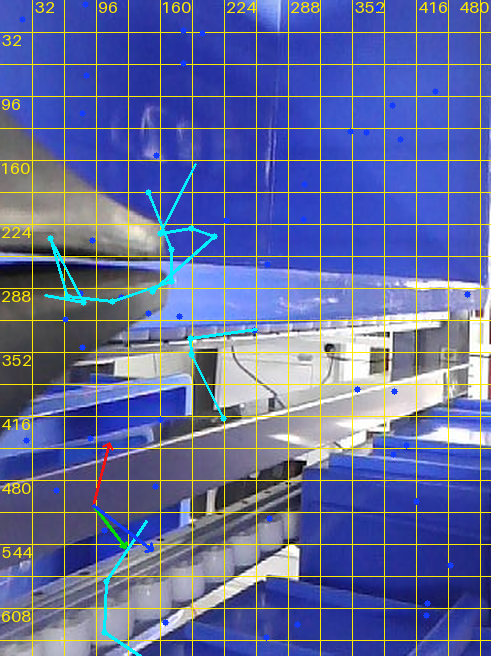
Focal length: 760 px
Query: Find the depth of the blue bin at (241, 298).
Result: Approx. 9.4 inches
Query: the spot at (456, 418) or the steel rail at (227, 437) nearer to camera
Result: The steel rail at (227, 437)
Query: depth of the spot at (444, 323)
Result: Approx. 40.8 inches
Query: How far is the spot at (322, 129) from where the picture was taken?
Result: Approx. 21.7 inches
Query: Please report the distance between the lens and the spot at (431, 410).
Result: Approx. 35.8 inches
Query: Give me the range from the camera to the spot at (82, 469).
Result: Approx. 15.0 inches
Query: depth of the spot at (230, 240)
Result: Approx. 21.0 inches
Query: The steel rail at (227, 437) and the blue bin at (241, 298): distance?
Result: Approx. 10.6 inches
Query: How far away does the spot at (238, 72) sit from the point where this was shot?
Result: Approx. 20.8 inches
